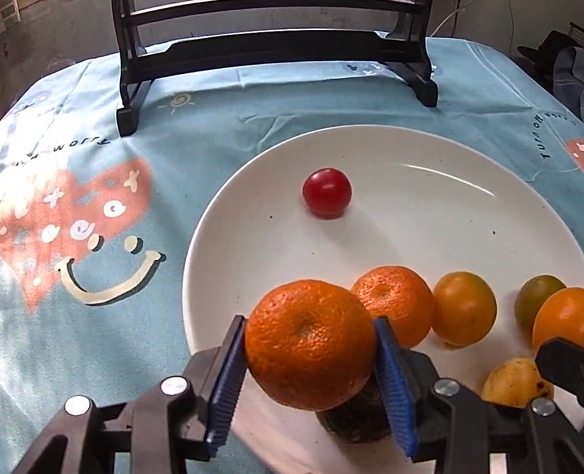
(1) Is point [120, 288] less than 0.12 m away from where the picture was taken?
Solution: no
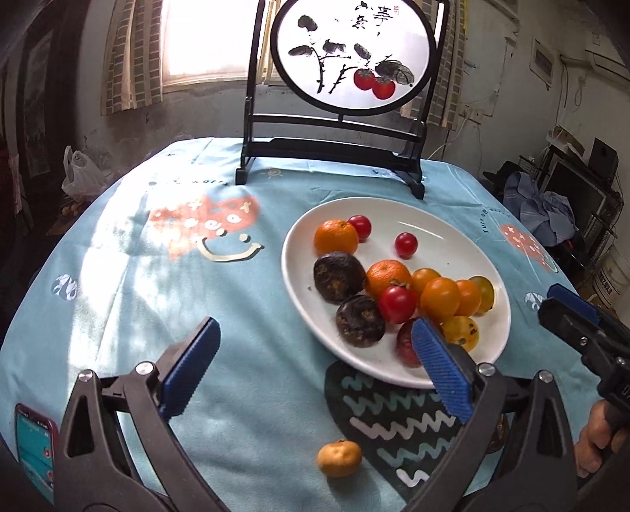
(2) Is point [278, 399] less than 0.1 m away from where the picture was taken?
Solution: no
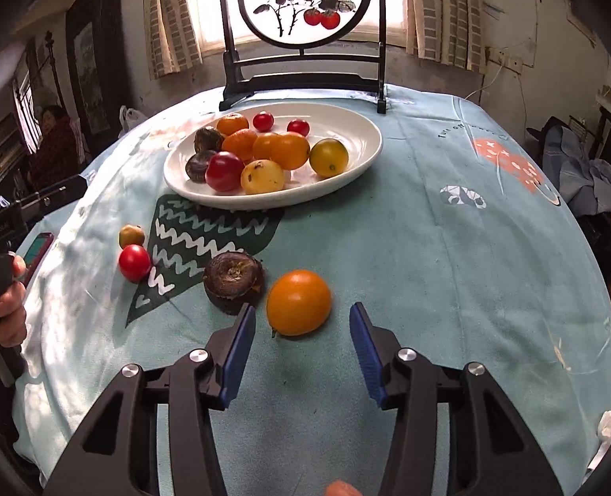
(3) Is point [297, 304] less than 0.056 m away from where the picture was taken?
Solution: no
